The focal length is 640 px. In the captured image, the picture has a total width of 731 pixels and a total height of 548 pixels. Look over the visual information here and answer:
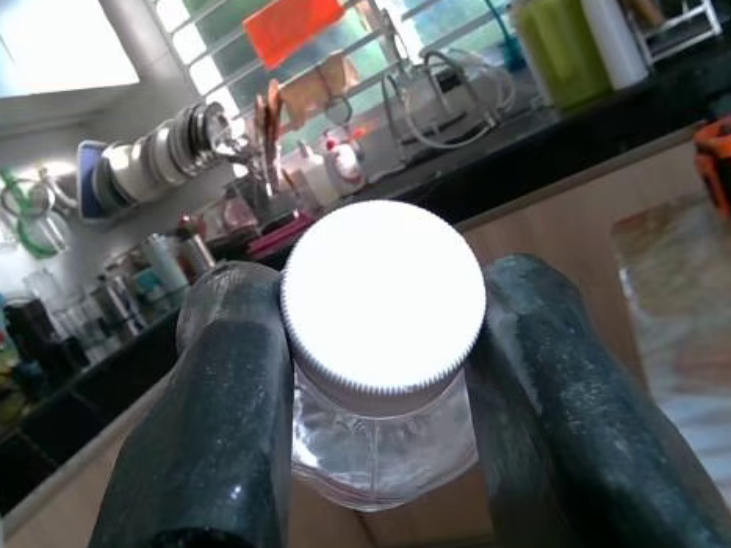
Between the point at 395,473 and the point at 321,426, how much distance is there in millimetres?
20

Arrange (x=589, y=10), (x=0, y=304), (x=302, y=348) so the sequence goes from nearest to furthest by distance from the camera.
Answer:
(x=302, y=348)
(x=589, y=10)
(x=0, y=304)

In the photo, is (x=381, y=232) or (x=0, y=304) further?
(x=0, y=304)

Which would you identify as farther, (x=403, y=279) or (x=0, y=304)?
(x=0, y=304)

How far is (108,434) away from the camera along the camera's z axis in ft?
3.382

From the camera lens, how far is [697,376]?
1.373 feet

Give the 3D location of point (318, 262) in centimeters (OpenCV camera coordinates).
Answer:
(-0.7, -0.2, 8.9)

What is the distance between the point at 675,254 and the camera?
2.013ft

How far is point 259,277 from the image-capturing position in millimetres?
89

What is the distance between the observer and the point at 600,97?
40.95 inches

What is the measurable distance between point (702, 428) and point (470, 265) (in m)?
0.344

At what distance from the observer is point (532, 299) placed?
83 mm

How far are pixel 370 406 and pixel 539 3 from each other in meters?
1.122

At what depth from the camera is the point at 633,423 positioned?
0.207 feet

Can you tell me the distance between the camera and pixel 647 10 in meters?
0.989

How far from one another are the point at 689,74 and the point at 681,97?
0.035 m

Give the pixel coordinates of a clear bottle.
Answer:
(379,354)

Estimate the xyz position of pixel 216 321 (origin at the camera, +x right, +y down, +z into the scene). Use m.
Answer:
(-0.018, 0.006, 0.078)
